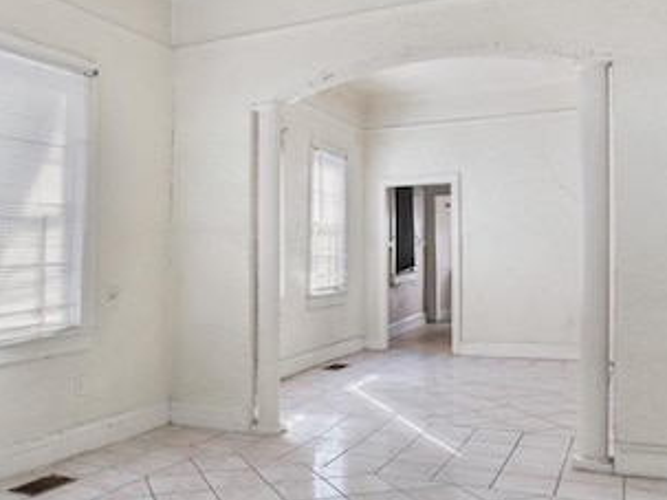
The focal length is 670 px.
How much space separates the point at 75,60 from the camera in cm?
368

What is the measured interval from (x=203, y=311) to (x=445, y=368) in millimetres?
3272

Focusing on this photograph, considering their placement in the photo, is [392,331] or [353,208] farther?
[392,331]

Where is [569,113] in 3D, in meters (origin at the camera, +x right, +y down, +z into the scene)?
(2.48, -1.47, 7.70)

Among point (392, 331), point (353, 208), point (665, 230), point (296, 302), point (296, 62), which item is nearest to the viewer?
point (665, 230)

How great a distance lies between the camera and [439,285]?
11537 mm

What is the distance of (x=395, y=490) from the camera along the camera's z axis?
3331mm

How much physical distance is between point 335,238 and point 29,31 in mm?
4684

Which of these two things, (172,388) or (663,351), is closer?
(663,351)

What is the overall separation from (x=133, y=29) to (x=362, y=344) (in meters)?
5.02

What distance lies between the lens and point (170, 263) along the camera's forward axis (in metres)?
4.53

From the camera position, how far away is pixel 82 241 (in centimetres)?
376

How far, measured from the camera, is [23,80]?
3.36 meters

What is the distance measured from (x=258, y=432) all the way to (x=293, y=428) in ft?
1.01

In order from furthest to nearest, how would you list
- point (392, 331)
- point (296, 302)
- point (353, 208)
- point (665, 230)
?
point (392, 331) → point (353, 208) → point (296, 302) → point (665, 230)

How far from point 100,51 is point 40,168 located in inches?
35.5

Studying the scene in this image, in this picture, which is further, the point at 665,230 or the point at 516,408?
the point at 516,408

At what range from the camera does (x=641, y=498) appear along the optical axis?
330 centimetres

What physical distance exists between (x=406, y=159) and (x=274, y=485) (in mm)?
5539

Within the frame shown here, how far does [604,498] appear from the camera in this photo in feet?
10.8

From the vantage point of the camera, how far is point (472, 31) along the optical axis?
391 centimetres

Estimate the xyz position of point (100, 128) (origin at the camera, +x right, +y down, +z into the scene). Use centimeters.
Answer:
(-142, -73, 391)

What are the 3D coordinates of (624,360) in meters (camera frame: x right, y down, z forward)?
(1.44, 0.56, 3.62)
